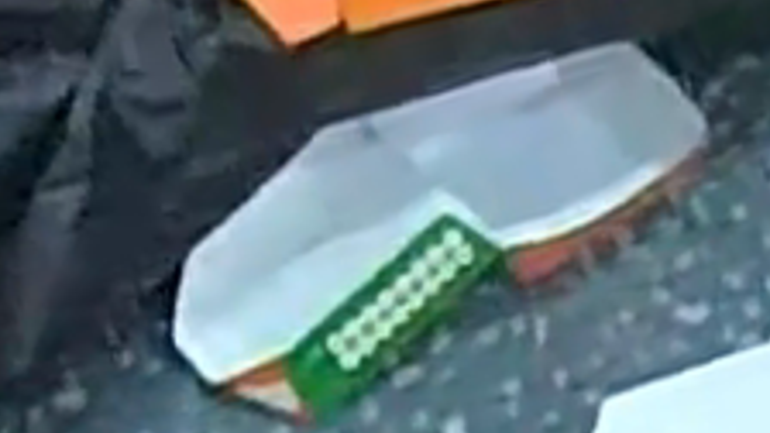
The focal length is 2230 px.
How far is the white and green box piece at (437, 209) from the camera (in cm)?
98.2
